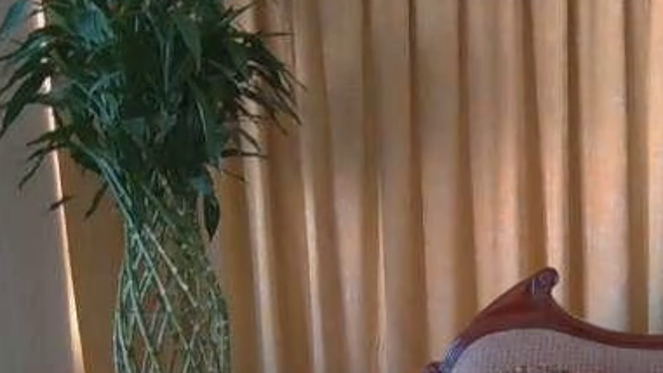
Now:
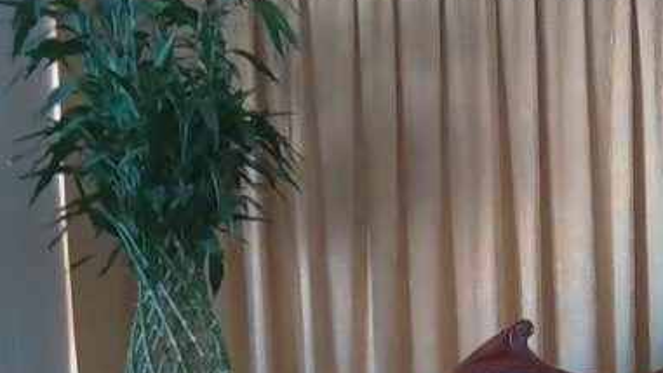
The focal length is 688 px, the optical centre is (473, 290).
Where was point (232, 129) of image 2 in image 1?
[220, 53]
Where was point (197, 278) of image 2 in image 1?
[189, 220]
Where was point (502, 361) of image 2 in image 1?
[522, 314]
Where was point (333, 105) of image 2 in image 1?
[339, 28]
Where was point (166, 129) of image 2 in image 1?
[144, 52]
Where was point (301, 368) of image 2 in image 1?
[310, 316]
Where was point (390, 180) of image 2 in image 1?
[403, 112]
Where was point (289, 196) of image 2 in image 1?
[291, 129]
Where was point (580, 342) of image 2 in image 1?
[610, 292]
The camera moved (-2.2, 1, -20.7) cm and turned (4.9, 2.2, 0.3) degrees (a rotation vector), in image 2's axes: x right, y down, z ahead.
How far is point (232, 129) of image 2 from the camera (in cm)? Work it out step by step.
Match in image 1: (220, 53)
Lens distortion: small
Without the rotation = (220, 53) rotated by (-4.9, -2.2, -0.3) degrees = (195, 115)
Parallax in x = 195 - 232 = -37 px
Pixels from centre = 195 - 473 = -278 px
Depth = (focal length × move right - pixels from centre × move ahead) / parallax = (688 × (-2.2) - (-278) × (-20.7)) / (-37) = (-1513.6 - 5754.6) / (-37) = -7268.2 / (-37) = 196.4 cm
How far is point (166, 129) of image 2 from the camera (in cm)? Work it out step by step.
Match in image 1: (144, 52)
Lens distortion: small
Without the rotation = (144, 52) rotated by (-4.9, -2.2, -0.3) degrees = (119, 114)
Parallax in x = 119 - 166 = -47 px
Pixels from centre = 119 - 473 = -354 px
Depth = (focal length × move right - pixels from centre × move ahead) / parallax = (688 × (-2.2) - (-354) × (-20.7)) / (-47) = (-1513.6 - 7327.8) / (-47) = -8841.4 / (-47) = 188.1 cm
